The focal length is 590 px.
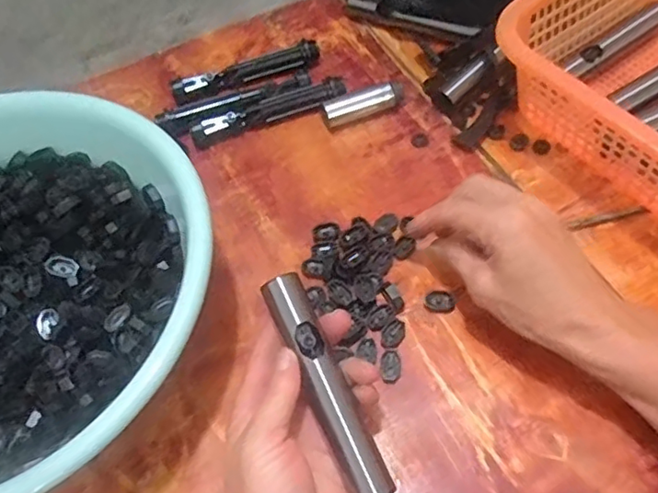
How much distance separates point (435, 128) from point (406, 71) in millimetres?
76

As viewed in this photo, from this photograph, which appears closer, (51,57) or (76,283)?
(76,283)

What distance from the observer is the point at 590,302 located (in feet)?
1.148

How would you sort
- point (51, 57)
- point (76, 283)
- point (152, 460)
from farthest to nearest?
point (51, 57), point (76, 283), point (152, 460)

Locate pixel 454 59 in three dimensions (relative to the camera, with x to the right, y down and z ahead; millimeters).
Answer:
(116, -174, 545)

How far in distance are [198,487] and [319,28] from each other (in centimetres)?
44.3

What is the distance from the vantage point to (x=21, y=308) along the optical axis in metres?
0.421

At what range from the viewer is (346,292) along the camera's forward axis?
42.3 cm

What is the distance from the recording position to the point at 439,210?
39.8 centimetres

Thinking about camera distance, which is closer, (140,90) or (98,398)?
(98,398)

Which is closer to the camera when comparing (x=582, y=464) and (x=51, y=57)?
(x=582, y=464)

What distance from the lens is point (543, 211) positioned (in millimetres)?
368

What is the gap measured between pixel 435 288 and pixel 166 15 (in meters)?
0.369

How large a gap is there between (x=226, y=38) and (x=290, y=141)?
0.158m

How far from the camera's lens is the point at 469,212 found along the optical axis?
1.223 feet

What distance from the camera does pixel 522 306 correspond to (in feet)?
1.172

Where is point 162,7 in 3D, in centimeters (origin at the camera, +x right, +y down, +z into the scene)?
(-15.8, -22.6, 55.5)

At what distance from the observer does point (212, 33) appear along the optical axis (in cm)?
59.9

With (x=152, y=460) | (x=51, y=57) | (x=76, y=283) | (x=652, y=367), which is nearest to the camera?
(x=652, y=367)

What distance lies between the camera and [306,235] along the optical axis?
1.514 feet

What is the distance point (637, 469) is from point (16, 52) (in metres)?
0.592

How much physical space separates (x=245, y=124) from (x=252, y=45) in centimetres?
11.7

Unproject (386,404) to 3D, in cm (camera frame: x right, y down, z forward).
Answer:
(3.8, 10.4, 38.6)
